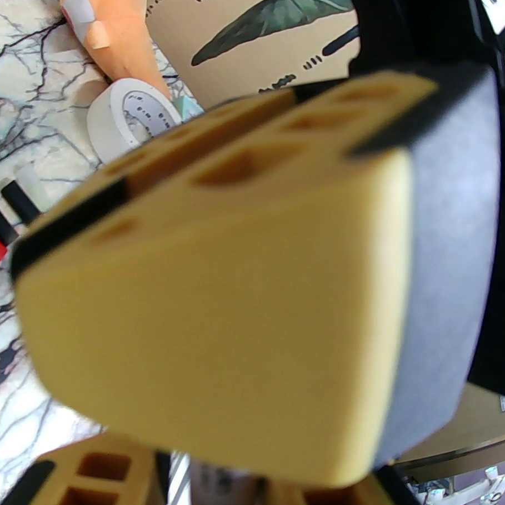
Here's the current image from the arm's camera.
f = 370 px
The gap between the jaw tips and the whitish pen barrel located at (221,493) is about 0.03 m.
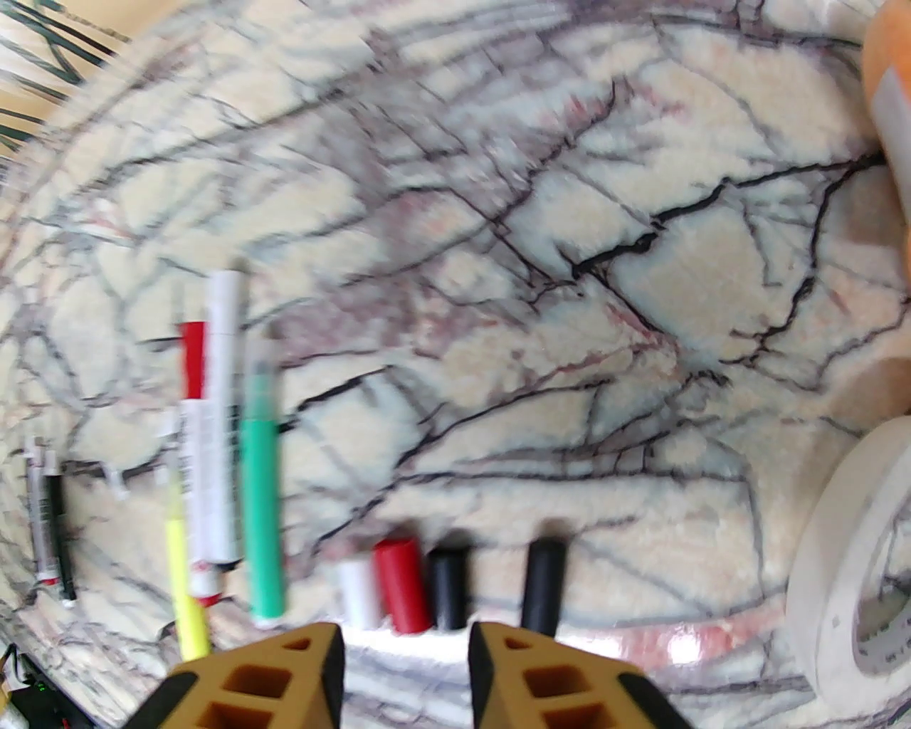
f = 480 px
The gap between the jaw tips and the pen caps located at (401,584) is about 0.08 m.
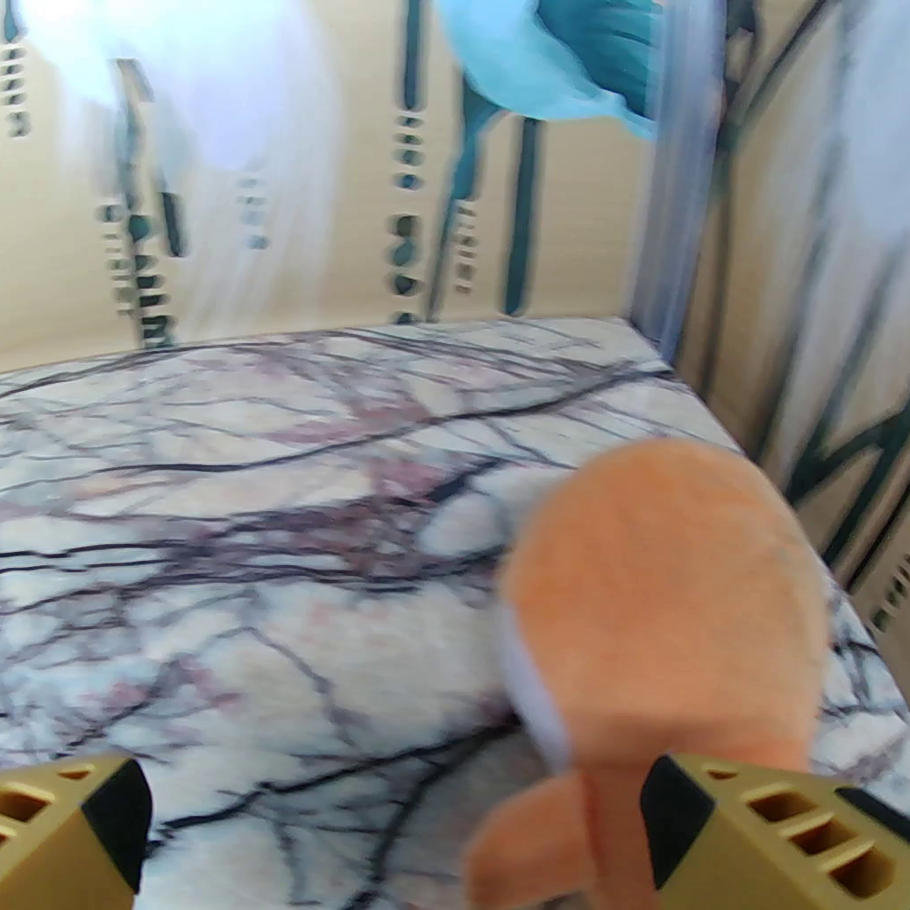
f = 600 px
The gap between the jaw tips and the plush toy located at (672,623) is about 0.07 m.
